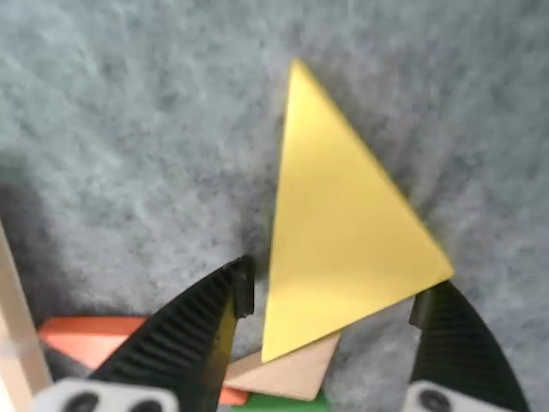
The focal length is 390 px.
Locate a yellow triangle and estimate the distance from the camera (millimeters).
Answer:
[339,223], 97 millimeters

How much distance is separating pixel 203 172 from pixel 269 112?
24mm

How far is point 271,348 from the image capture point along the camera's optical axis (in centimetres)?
12.4

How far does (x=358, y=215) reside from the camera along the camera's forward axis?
0.314 feet

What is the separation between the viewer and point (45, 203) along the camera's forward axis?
0.360ft

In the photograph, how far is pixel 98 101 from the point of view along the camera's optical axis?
0.092 m

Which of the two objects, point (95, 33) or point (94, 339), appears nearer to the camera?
point (95, 33)

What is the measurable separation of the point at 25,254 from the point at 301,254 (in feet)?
0.282

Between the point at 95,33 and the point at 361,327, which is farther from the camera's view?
the point at 361,327

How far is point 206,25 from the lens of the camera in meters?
0.082

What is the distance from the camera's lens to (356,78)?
8.5 cm

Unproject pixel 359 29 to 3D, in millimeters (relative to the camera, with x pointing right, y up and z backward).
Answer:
(18, 35, -80)

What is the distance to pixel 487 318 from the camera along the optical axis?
4.68 inches

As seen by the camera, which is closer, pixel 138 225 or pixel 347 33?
pixel 347 33

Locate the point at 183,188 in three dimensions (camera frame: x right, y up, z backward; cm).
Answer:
(-2.3, 0.3, -10.4)

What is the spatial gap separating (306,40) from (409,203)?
0.048 metres

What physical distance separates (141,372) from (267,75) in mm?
68

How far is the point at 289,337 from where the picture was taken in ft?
0.392
